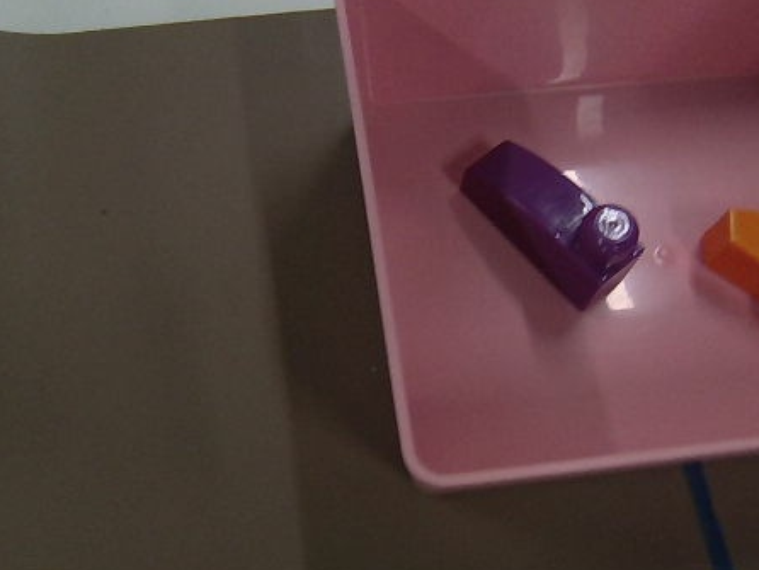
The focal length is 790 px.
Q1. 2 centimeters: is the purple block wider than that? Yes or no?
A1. Yes

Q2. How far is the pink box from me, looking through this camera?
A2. ~45.2 centimeters

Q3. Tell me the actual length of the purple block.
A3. ~9.5 centimeters

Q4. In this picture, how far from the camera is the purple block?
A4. ~37.0 centimeters

